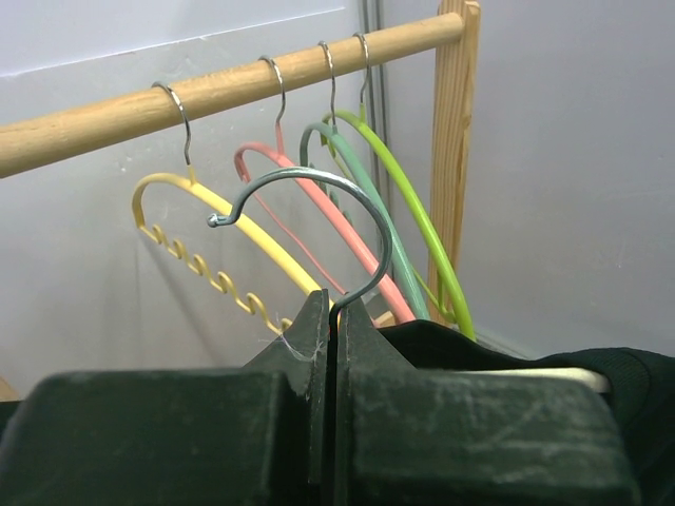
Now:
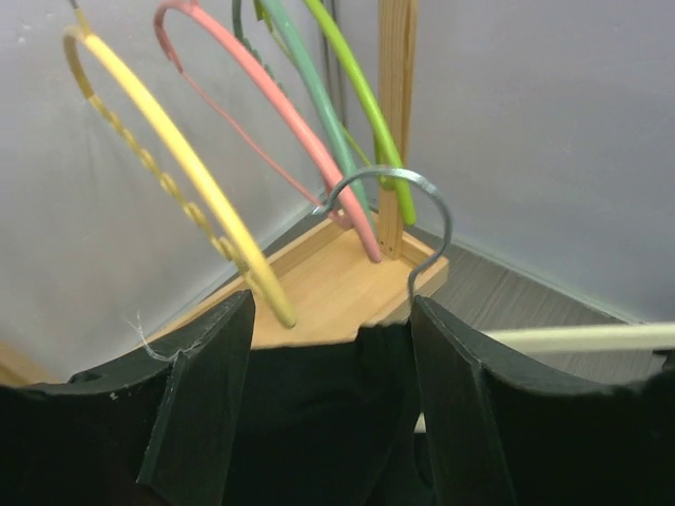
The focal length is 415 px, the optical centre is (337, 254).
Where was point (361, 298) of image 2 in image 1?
hidden
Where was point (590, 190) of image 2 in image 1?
[646, 306]
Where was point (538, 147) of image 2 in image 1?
[588, 261]
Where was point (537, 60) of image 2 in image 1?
[582, 183]
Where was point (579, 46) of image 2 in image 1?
[624, 173]
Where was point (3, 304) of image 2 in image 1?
hidden
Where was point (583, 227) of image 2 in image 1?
[643, 343]
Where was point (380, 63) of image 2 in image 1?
[432, 186]
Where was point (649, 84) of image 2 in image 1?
out of view
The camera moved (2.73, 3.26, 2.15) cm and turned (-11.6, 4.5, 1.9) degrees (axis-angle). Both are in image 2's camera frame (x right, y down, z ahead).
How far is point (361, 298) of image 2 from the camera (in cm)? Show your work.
Same point in image 1: hidden, so can't triangulate
Estimated depth: about 71.4 cm
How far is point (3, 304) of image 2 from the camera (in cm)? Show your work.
Same point in image 1: hidden, so can't triangulate
Estimated depth: about 52.4 cm
